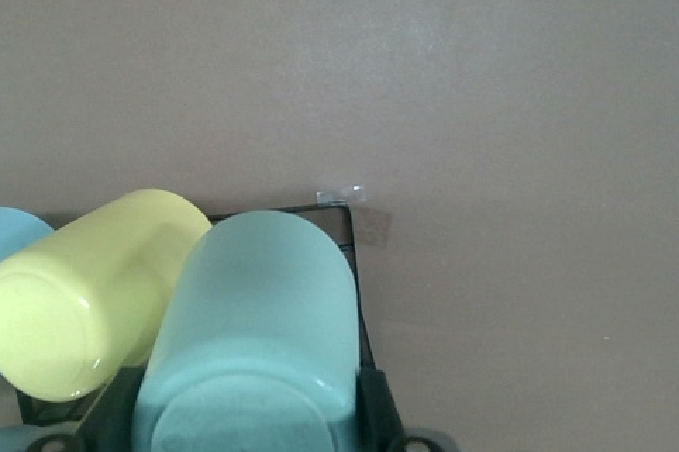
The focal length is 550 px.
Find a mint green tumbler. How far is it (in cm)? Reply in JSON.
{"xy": [247, 379], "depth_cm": 12.5}
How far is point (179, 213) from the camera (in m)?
0.254
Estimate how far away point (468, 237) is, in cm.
34.6
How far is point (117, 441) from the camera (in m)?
0.129
